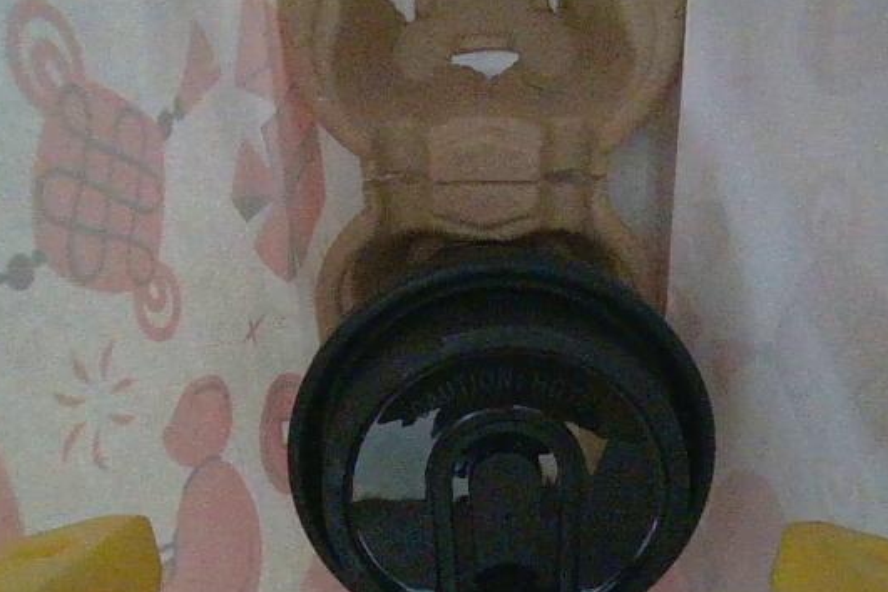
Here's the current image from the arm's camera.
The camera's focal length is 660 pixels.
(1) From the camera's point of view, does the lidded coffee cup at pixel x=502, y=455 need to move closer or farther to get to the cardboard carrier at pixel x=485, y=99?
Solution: farther
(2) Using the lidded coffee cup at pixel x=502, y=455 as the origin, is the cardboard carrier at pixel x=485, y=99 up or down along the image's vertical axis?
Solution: up
